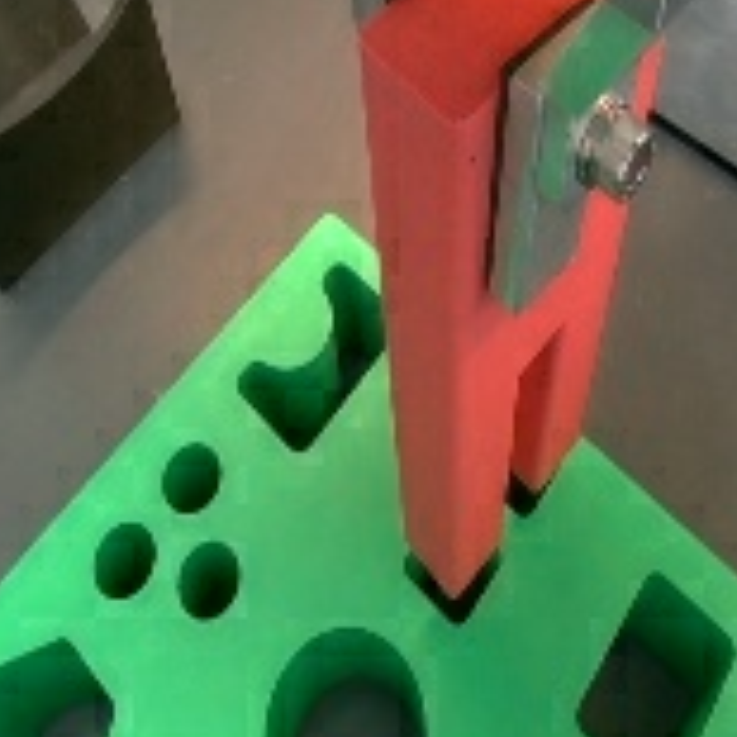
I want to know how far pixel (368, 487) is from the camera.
Pixel (368, 487) has a depth from the camera of 27.8 centimeters.

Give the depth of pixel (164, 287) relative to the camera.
Looking through the camera, pixel (164, 287) is about 38.4 centimeters away.

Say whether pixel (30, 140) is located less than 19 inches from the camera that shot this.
yep

